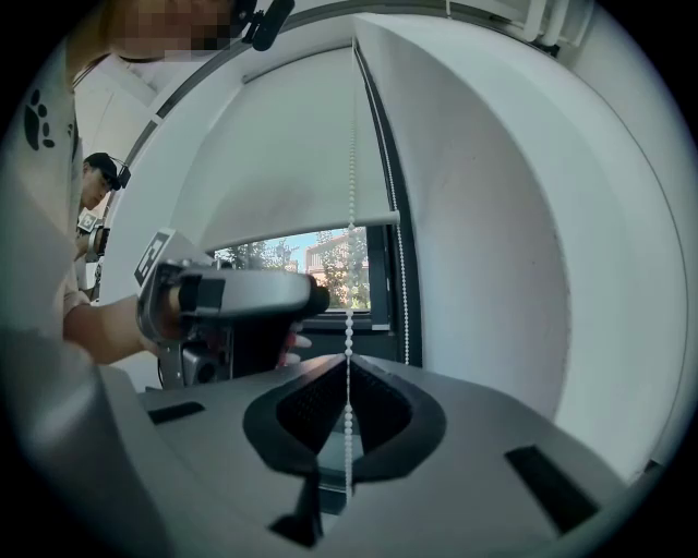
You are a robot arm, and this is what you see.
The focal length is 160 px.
* **point [364, 364] camera depth:** 91 mm
* **direct distance point [364, 364]–point [412, 378]:** 30 mm
* **point [269, 315] vs point [384, 344] closest:** Point [269, 315]
* **3D dist point [384, 344] to point [411, 311]:** 94 mm
* **point [411, 311] range from camera:** 246 mm
